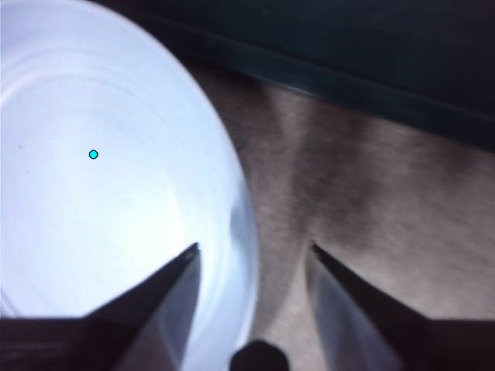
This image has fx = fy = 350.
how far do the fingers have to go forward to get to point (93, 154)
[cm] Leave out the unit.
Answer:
5.5
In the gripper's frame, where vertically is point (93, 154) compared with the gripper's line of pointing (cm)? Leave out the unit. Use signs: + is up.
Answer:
2.5
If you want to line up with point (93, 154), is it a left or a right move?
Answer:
left
